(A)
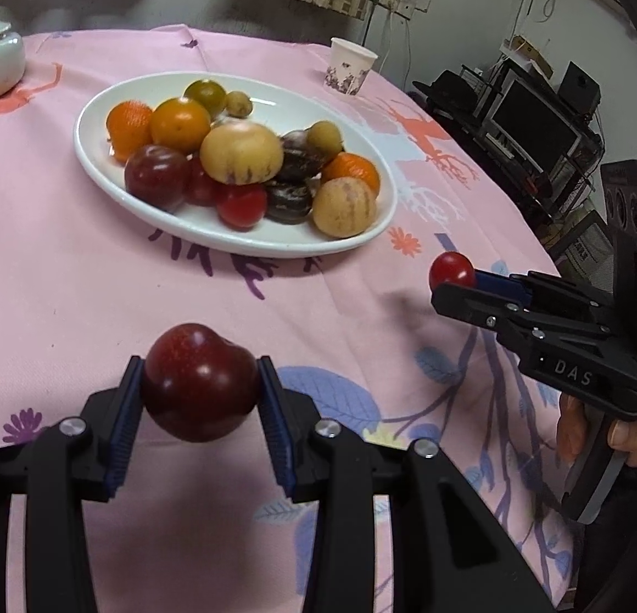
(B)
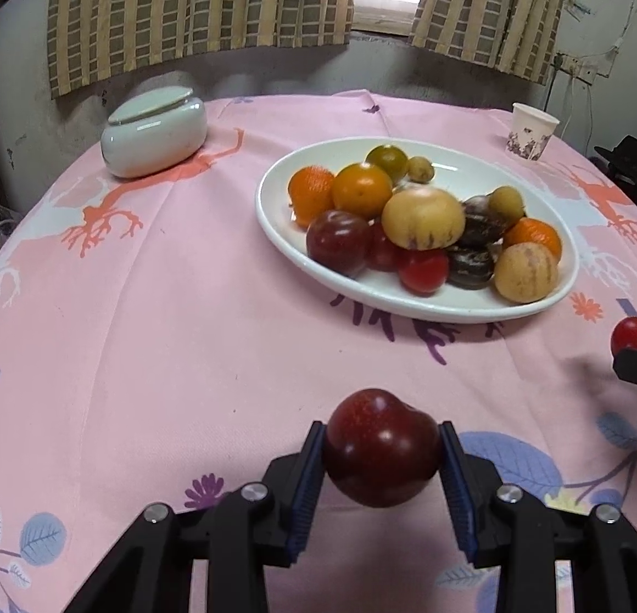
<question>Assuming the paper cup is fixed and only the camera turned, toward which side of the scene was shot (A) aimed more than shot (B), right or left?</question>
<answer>right</answer>
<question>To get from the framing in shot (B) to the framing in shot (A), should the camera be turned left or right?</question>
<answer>right</answer>
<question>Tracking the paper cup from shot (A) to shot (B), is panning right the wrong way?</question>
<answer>no</answer>
